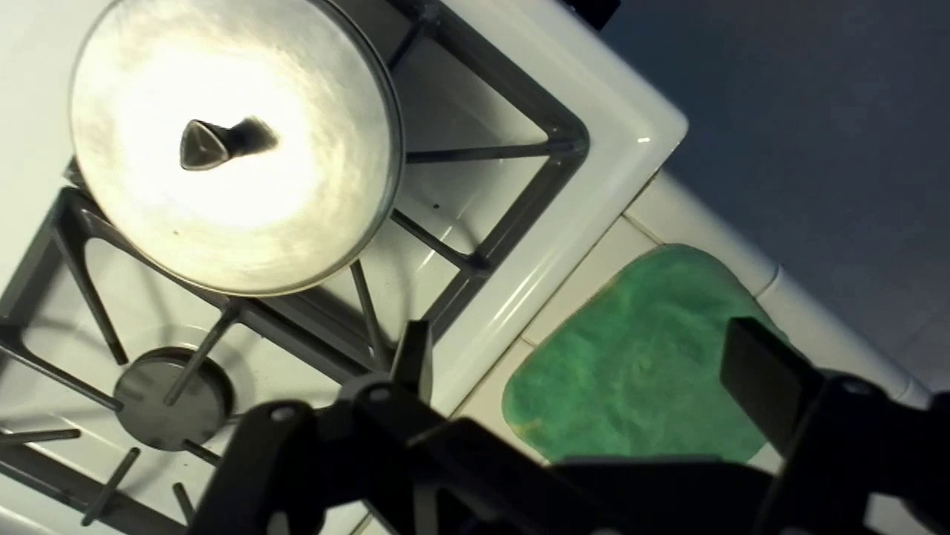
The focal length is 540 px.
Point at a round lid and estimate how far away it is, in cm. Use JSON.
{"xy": [235, 121], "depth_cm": 26.1}
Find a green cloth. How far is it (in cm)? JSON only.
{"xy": [614, 392], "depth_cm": 41.2}
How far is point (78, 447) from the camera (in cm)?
42.5
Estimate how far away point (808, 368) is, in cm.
12.7
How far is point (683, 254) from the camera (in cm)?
38.8
